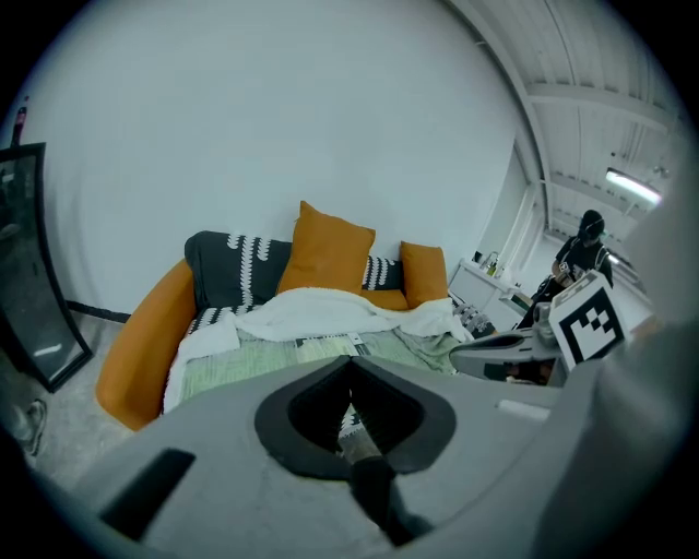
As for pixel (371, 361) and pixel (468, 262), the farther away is pixel (468, 262).
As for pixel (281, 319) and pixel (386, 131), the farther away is pixel (386, 131).
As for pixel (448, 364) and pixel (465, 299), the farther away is pixel (465, 299).
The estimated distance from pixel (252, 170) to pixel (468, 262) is 178.0 centimetres.
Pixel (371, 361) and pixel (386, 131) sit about 96.2 centimetres from each other.
